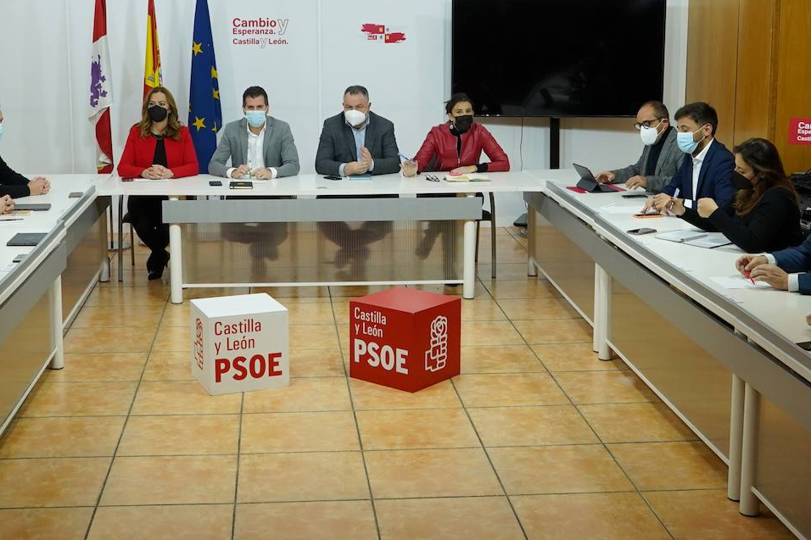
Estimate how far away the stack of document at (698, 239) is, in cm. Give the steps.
Endpoints: (655, 235), (732, 242)
True span ≈ 34.9 cm
Span in the image = √((732 - 655)² + (242 - 235)²) = 77 px
Focal length ≈ 1080 px
Depth = focal length × true span / span in the image = 1080 × 34.9 / 77 = 489.5 cm
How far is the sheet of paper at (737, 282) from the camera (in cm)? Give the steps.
Endpoints: (712, 282), (767, 282)
True span ≈ 20.5 cm
Span in the image = 767 - 712 = 55 px
Depth = focal length × true span / span in the image = 1080 × 20.5 / 55 = 402.5 cm
